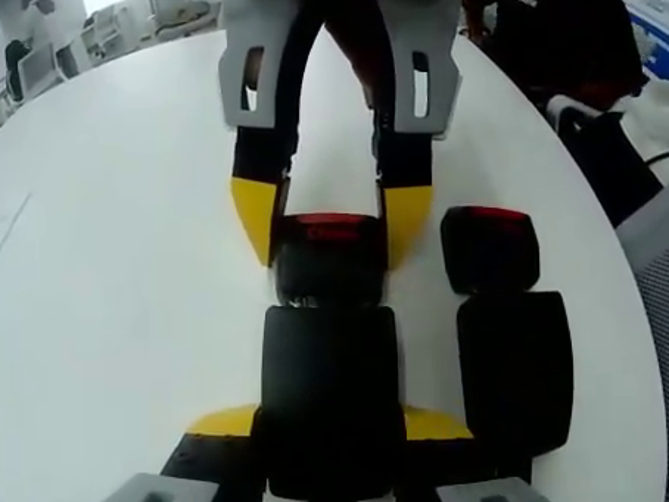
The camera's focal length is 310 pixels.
- How much distance separates the camera from the surface at (67, 195)? Answer in a sentence.
- From the lens, the surface at (67, 195) is about 202 mm away.
- Order the surface at (155, 202) and the surface at (548, 150) by distance to the camera: which is closest? Answer in a sentence.
- Measured from the camera, the closer of the surface at (155, 202) and the surface at (548, 150) is the surface at (155, 202).
- Which is closer to the camera if you compare the surface at (161, 485) and the surface at (226, 284)? Answer in a sentence.
- In the depth comparison of the surface at (161, 485) and the surface at (226, 284), the closer one is the surface at (161, 485).
- Work out how far the surface at (164, 164) is from the camera's viewpoint. Answer in a sentence.
- Relative to the camera, the surface at (164, 164) sits at a depth of 215 mm.
